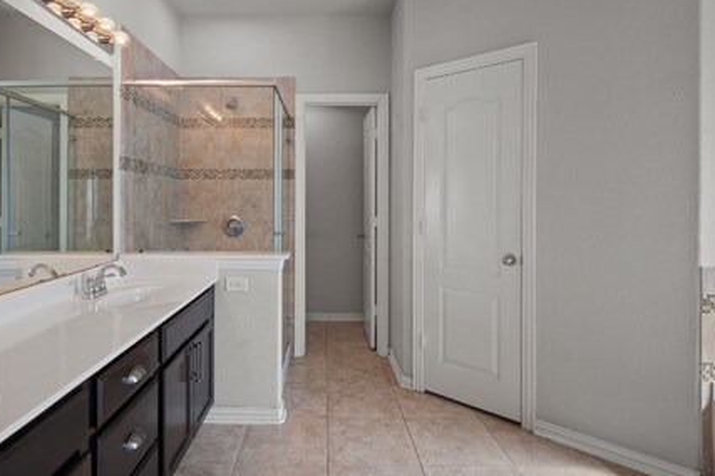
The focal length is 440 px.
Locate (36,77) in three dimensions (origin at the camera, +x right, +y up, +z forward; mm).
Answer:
(-1202, 597, 1491)

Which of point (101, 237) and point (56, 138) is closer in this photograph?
point (56, 138)

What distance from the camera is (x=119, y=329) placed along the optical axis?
136 centimetres

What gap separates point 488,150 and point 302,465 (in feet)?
6.19

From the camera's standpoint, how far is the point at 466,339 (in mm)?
2700

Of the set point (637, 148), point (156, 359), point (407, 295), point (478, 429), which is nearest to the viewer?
point (156, 359)

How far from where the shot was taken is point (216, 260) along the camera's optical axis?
7.55ft

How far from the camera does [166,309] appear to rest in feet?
5.35

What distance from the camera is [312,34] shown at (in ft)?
10.7

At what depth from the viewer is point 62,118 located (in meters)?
1.70

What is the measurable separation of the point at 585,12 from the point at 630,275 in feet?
4.16

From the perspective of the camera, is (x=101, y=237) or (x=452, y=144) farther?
(x=452, y=144)

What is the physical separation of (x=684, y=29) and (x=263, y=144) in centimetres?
243

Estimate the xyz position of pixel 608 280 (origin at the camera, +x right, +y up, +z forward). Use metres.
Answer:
(1.16, -0.19, 2.18)

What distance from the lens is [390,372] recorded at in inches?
126

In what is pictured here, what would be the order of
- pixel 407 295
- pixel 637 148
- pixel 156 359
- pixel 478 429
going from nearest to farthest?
pixel 156 359 < pixel 637 148 < pixel 478 429 < pixel 407 295

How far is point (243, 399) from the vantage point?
243 cm

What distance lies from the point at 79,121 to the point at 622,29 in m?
2.50

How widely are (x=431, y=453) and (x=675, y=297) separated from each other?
4.25 ft

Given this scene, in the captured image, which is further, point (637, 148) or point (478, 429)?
point (478, 429)

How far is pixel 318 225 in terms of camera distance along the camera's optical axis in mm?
4469

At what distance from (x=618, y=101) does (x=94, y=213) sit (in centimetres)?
252

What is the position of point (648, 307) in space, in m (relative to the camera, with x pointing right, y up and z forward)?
(1.28, -0.30, 2.09)
